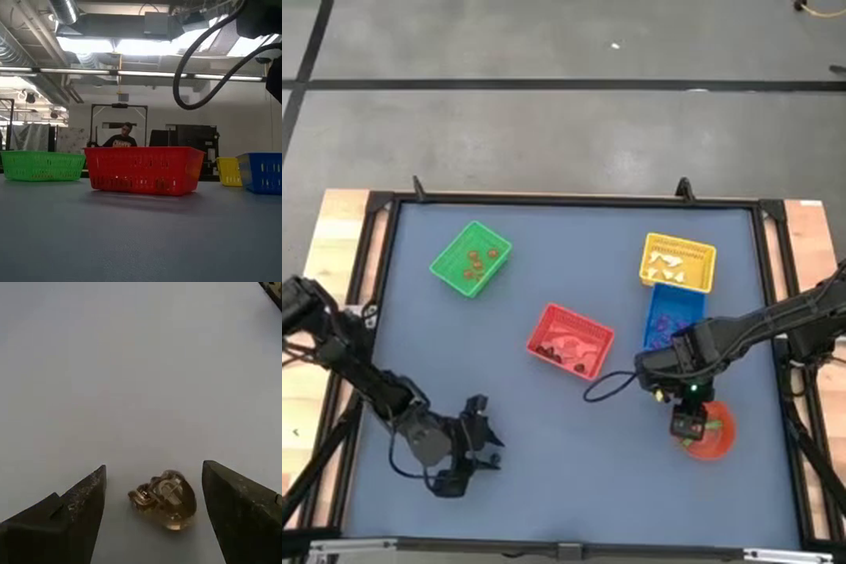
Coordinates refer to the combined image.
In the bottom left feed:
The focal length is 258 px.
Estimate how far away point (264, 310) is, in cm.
21.3
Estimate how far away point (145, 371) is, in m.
0.149
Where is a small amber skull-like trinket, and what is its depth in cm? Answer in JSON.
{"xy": [164, 502], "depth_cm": 9.8}
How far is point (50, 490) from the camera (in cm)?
10.3
